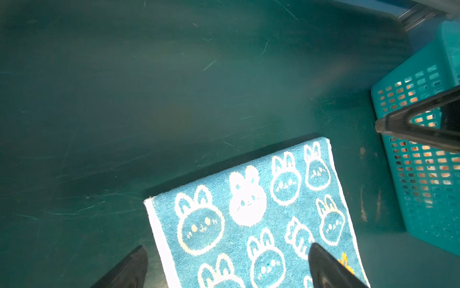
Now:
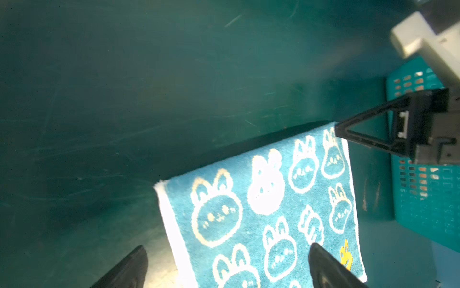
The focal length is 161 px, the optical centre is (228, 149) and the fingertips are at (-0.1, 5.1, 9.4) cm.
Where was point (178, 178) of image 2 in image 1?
[163, 194]
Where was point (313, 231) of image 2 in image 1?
[302, 242]
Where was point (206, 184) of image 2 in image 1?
[187, 198]
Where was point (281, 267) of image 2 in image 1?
[269, 279]
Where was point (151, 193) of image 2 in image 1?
[142, 207]
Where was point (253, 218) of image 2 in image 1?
[236, 229]
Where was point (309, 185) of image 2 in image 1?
[293, 198]
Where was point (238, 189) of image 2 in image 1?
[219, 203]
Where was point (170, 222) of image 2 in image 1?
[158, 232]
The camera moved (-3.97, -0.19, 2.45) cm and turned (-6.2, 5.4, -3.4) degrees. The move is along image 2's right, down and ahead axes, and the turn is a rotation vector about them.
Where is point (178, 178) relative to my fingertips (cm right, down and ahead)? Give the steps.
Same point in image 1: (163, 194)
Lens distortion: small
Without the rotation = (163, 194) rotated by (6.2, -5.4, 3.4) degrees = (144, 173)
Disparity in x = 144 - 178 = -34 px
Pixels from centre = 144 - 228 = -84 px
Depth = (focal length × move right - pixels from centre × move ahead) / disparity = (161 × (-3.97) - (-84) × 2.45) / (-34) = (-639.17 - (-205.8)) / (-34) = -433.37 / (-34) = 12.7 cm
Right of the camera ≈ -3.9 cm
Down from the camera ≈ 2.1 cm
From the fingertips = (right, down, depth) - fingertips = (-3.9, 2.1, 12.7) - (-0.1, 5.1, 9.4) = (-3.8, -3.0, 3.3) cm
Between the fingers? no
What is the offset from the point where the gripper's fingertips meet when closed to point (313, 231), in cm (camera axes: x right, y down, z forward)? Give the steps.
Same point in image 1: (302, 242)
Lens distortion: small
Without the rotation = (302, 242) rotated by (6.2, -5.4, 3.4) degrees = (276, 221)
Disparity in x = 276 - 313 = -37 px
Pixels from centre = 276 - 228 = 48 px
Depth = (focal length × move right - pixels from centre × move ahead) / disparity = (161 × (-3.97) - 48 × 2.45) / (-37) = (-639.17 - 117.6) / (-37) = -756.77 / (-37) = 20.5 cm
Right of the camera ≈ 10.9 cm
Down from the camera ≈ 9.7 cm
From the fingertips = (right, down, depth) - fingertips = (10.9, 9.7, 20.5) - (-0.1, 5.1, 9.4) = (11.0, 4.6, 11.1) cm
Between the fingers? no
